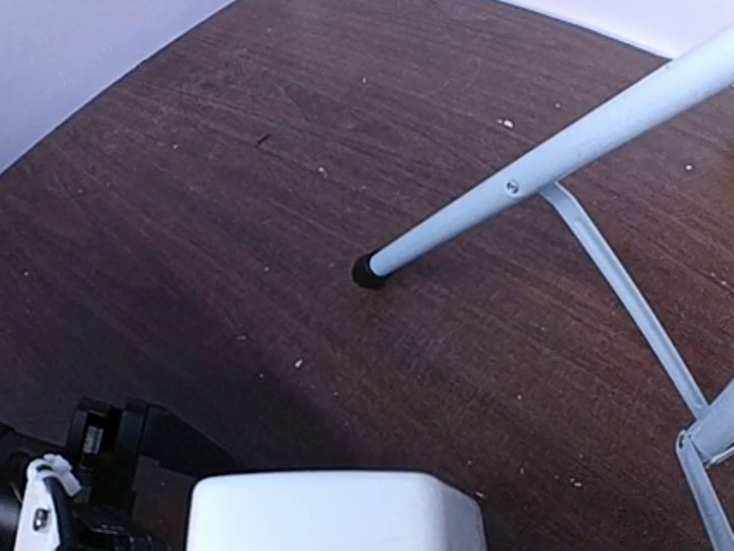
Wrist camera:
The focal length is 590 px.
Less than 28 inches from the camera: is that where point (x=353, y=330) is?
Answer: Yes
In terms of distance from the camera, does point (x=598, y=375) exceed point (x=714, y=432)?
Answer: Yes
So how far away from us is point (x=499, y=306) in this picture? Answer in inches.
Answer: It's about 12.9 inches away.
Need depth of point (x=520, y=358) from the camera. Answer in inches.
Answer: That's 12.0 inches.
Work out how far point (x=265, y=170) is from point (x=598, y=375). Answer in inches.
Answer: Roughly 10.4 inches in a straight line.
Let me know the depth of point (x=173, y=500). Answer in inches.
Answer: Around 10.9 inches.
